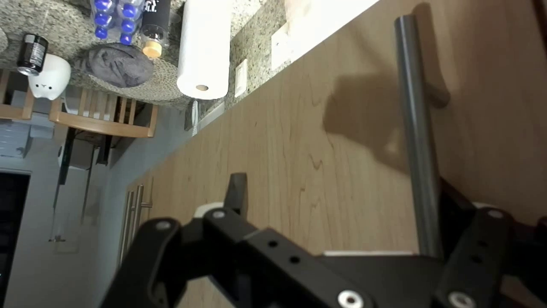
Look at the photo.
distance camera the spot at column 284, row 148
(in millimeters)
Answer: Approximately 285 mm.
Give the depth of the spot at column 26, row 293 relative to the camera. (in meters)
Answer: 3.277 m from the camera.
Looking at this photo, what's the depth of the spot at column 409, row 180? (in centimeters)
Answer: The depth is 17.6 cm.
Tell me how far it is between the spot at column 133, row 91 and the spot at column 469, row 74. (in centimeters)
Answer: Best guess: 141.9 cm.
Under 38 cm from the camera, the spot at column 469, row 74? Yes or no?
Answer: Yes
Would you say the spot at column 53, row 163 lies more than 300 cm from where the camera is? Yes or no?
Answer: Yes
